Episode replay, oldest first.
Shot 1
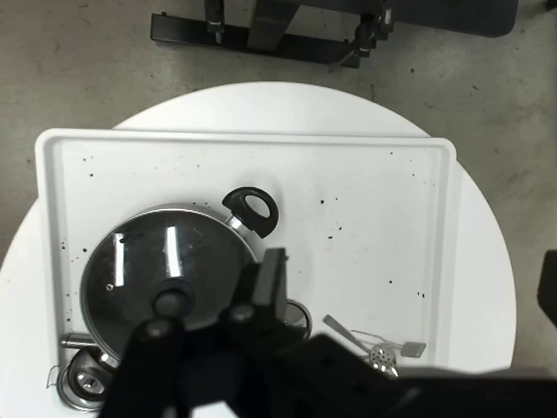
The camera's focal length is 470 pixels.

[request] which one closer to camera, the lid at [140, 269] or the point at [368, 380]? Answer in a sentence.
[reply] The point at [368, 380] sits closer.
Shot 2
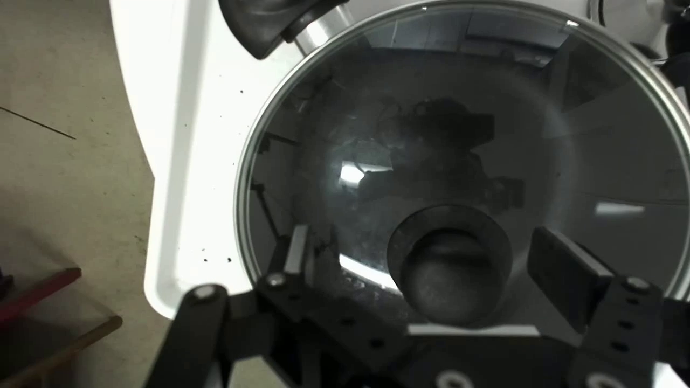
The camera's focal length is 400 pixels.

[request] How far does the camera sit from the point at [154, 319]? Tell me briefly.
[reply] 1.755 meters or so.
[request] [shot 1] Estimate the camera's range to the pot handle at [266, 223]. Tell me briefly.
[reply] Estimated at 0.673 meters.
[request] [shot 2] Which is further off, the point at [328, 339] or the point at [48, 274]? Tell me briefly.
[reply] Looks like the point at [48, 274].
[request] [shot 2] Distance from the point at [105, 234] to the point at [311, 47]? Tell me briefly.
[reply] roughly 1.762 meters
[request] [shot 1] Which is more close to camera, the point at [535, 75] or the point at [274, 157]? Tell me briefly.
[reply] the point at [274, 157]
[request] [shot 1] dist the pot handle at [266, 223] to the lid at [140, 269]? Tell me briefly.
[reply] About 0.189 meters, straight-line.
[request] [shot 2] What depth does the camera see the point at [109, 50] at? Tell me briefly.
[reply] Somewhere near 1.404 meters.
